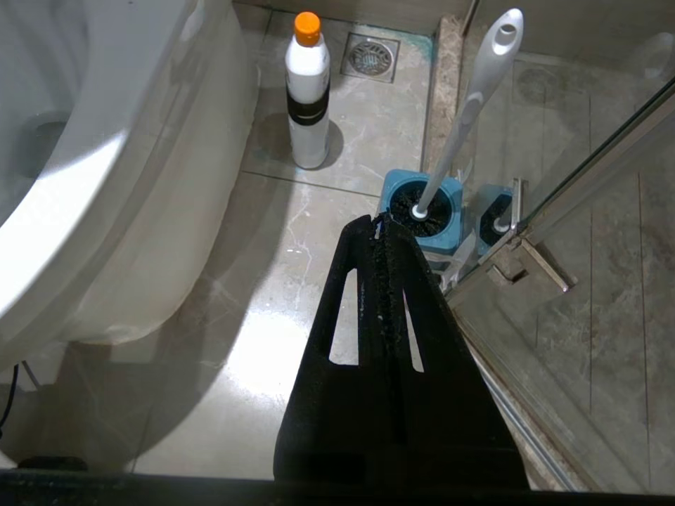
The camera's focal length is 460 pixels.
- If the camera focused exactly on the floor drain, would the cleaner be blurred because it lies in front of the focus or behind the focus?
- In front of the focus.
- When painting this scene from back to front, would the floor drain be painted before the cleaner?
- Yes.
